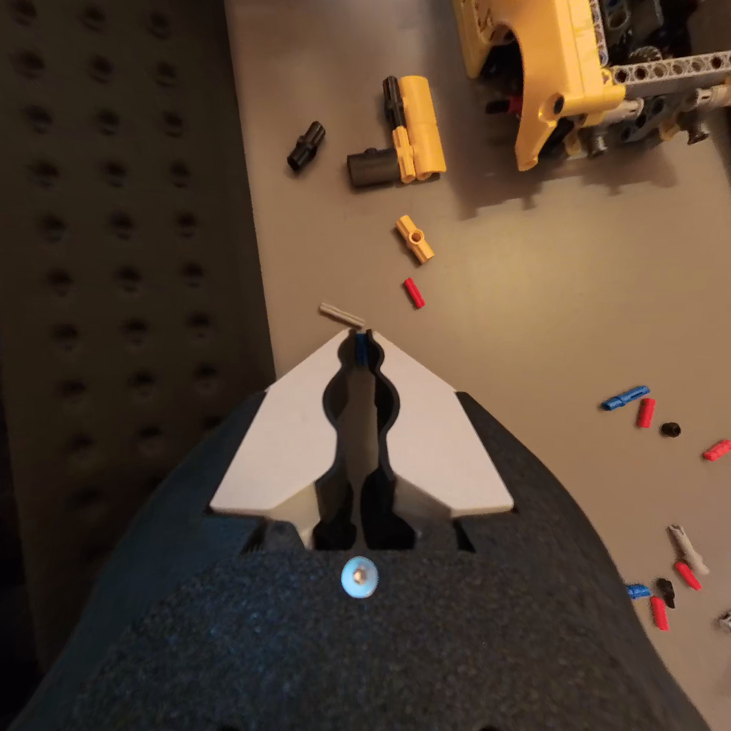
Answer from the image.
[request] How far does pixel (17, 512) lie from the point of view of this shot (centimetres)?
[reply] 12.0
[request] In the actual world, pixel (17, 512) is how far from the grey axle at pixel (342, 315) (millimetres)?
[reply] 153
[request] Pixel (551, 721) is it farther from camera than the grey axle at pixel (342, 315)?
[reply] no
